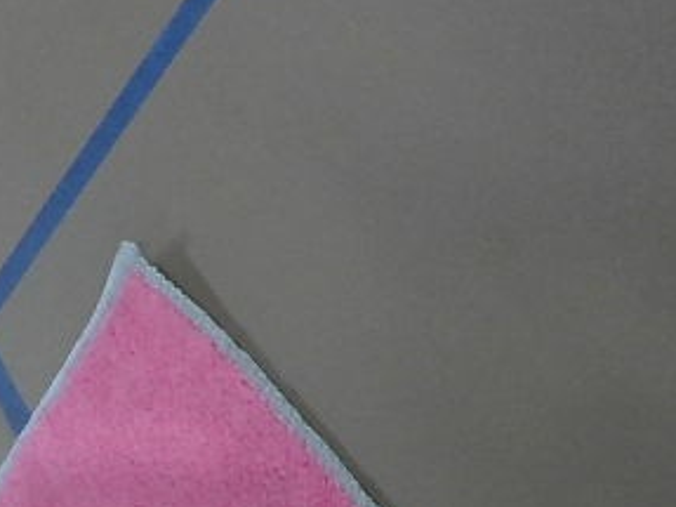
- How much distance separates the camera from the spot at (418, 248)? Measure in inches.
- About 11.1 in.
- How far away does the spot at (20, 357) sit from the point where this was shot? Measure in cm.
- Roughly 37.3 cm from the viewpoint.
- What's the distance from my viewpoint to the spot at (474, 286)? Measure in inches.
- It's 10.7 in away.
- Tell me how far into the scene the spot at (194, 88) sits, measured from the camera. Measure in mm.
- Its depth is about 331 mm.
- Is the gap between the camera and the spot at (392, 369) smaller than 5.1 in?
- No
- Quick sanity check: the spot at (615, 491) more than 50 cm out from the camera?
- No
